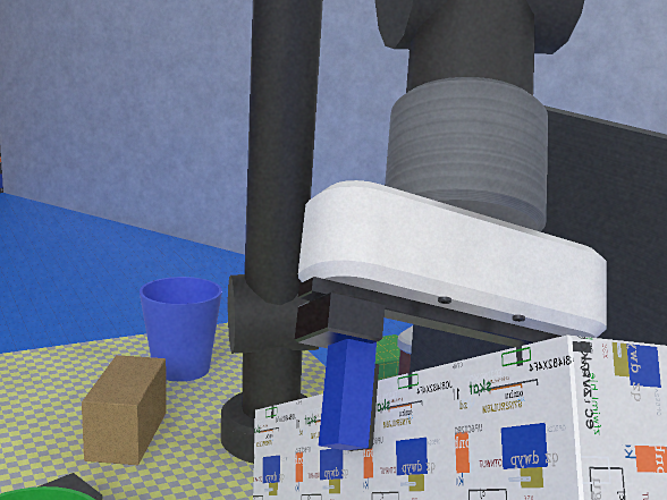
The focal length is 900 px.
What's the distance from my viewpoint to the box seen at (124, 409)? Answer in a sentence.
The photo places the box seen at (124, 409) at a depth of 30.3 in.
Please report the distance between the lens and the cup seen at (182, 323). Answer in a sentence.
Relative to the camera, the cup seen at (182, 323) sits at a depth of 36.0 in.
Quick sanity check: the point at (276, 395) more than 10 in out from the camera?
Yes.
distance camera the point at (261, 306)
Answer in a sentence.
The distance between the lens and the point at (261, 306) is 29.9 in.
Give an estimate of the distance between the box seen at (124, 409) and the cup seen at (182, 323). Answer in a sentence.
Taking depth into account, the box seen at (124, 409) and the cup seen at (182, 323) are 6.3 in apart.
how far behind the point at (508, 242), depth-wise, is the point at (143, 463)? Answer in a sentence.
The depth gap between the point at (508, 242) and the farther point at (143, 463) is 17.6 in.
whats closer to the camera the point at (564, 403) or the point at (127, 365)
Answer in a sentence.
When the point at (564, 403) and the point at (127, 365) are compared by distance to the camera, the closer is the point at (564, 403).
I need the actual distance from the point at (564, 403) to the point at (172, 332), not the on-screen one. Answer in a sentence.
The direct distance between the point at (564, 403) and the point at (172, 332) works out to 28.6 in.
